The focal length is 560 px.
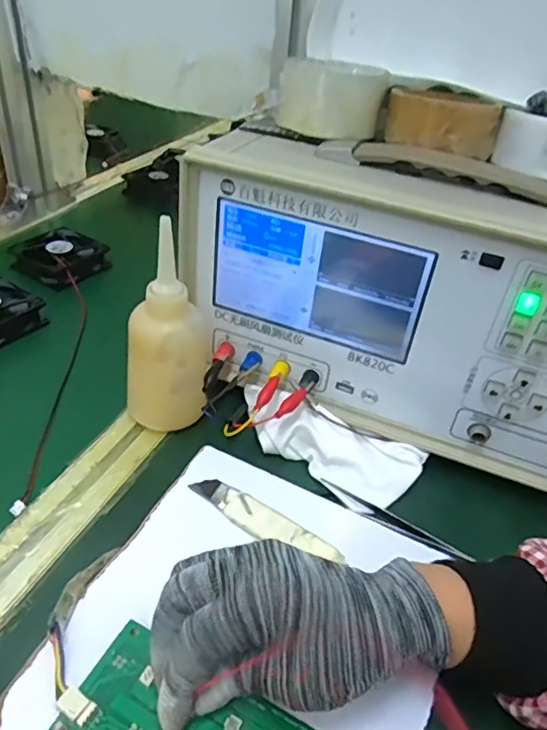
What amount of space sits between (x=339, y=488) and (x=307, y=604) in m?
0.161

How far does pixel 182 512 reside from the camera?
0.365 m

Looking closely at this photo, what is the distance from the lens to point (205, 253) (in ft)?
1.397

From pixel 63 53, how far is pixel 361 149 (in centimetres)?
40.6

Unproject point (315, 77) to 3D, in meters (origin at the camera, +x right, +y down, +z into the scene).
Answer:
(0.031, -0.210, 0.409)

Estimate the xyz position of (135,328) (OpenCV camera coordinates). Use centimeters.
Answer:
(-10.0, -2.7, 40.4)

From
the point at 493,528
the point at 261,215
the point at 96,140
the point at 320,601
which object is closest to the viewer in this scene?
the point at 320,601

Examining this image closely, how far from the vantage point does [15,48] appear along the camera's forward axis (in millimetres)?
615

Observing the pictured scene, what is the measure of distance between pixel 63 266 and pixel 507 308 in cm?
44.4

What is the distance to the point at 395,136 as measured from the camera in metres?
0.409

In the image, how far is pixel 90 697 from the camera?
0.892 feet

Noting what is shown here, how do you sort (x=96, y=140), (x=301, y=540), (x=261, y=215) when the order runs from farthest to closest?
1. (x=96, y=140)
2. (x=261, y=215)
3. (x=301, y=540)

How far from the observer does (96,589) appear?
321 mm

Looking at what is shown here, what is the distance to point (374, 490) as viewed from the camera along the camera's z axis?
1.326 feet

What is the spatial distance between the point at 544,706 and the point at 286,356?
10.83 inches

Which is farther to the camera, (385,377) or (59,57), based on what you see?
(59,57)

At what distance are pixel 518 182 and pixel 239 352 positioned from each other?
241 millimetres

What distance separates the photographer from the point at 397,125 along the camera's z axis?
0.407 meters

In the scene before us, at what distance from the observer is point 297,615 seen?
248 millimetres

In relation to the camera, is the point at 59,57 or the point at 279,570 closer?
the point at 279,570

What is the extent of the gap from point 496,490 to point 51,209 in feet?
2.075

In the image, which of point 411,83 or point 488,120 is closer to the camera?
point 488,120

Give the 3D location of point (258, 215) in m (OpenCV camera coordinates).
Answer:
(-0.010, -0.105, 0.394)
